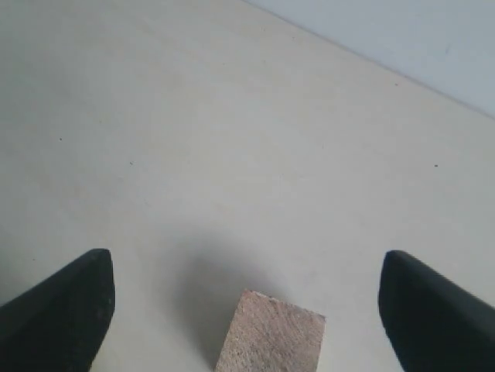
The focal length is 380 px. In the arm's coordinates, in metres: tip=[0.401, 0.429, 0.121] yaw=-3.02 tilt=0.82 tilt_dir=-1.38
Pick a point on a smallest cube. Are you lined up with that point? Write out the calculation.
Smallest cube: pixel (274, 336)
Where the gripper would land, going straight down: (257, 314)
Offset right in the image ≈ 0.009 m
Offset up in the image ≈ -0.011 m
Image right, in the arm's axes = (cos(yaw), sin(yaw)) = (cos(-3.02), sin(-3.02)) = (-0.993, -0.121)
Image up, in the arm's axes = (-sin(yaw), cos(yaw)) = (0.121, -0.993)
Move = offset right * image right + offset up * image up = 0.009 * (-0.993, -0.121) + (-0.011) * (0.121, -0.993) = (-0.010, 0.010) m
Target = tip + move = (0.401, 0.429) + (-0.010, 0.010) = (0.391, 0.439) m
Distance to move = sqrt((-0.010)^2 + 0.010^2) = 0.014 m
Lined up (within 0.02 m)? 0.014 < 0.02, so yes
